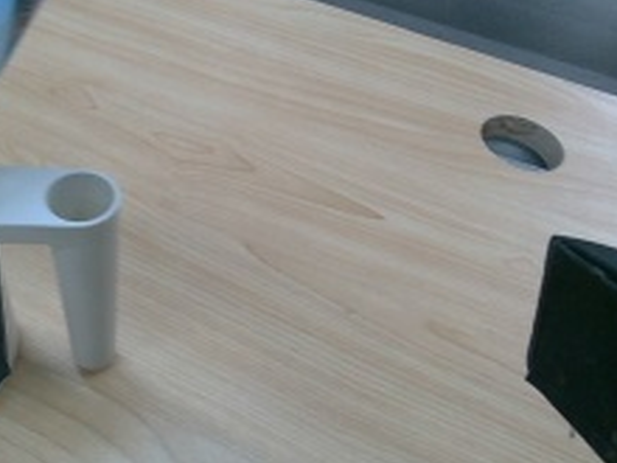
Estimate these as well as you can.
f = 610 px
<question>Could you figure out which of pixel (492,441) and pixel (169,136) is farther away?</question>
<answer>Pixel (169,136)</answer>
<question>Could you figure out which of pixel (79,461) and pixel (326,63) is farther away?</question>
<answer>Pixel (326,63)</answer>
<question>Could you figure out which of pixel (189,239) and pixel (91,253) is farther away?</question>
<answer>Pixel (189,239)</answer>
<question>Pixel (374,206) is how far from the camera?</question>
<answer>32.9 cm</answer>
